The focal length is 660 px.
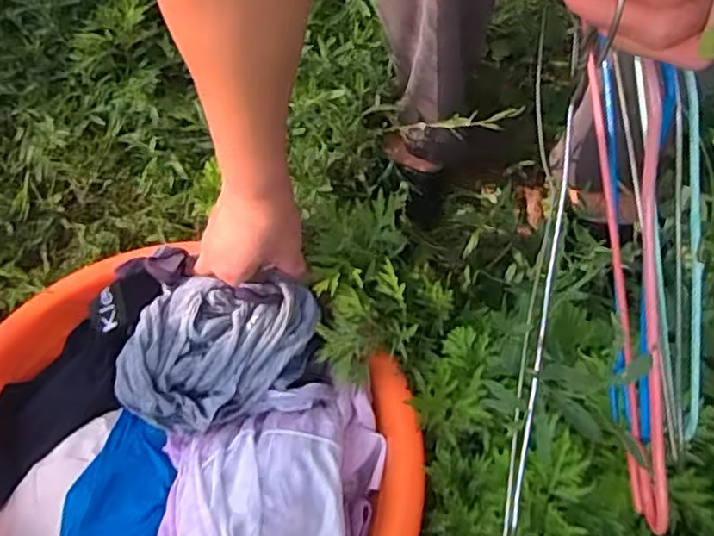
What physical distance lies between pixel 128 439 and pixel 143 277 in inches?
4.69

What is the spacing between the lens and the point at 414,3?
514 mm

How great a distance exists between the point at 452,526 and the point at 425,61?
35.8cm

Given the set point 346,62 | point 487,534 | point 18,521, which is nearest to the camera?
point 487,534

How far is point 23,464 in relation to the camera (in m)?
0.519

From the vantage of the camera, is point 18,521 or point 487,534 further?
point 18,521

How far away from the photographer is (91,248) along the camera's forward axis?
2.146 feet

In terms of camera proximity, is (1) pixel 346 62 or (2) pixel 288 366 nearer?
(2) pixel 288 366

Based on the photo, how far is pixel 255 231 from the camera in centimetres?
46.8

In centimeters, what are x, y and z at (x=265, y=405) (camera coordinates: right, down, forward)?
(-6.9, 9.8, 52.7)

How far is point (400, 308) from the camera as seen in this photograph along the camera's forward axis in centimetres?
56.3

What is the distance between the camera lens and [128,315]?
0.517 m

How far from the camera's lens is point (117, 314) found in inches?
20.48

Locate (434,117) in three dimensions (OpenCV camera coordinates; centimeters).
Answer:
(7.6, -15.0, 63.1)

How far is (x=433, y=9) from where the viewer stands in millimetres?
493

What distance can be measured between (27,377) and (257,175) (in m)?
0.276

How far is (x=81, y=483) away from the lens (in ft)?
1.664

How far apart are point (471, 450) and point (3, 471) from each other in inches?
13.44

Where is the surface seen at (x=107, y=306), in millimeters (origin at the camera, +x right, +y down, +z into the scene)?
(-191, 25, 518)

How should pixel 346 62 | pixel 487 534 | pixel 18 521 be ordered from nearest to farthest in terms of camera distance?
pixel 487 534, pixel 18 521, pixel 346 62

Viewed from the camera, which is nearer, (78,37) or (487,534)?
(487,534)

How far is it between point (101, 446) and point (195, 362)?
0.099m

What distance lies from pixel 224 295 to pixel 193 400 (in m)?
0.077
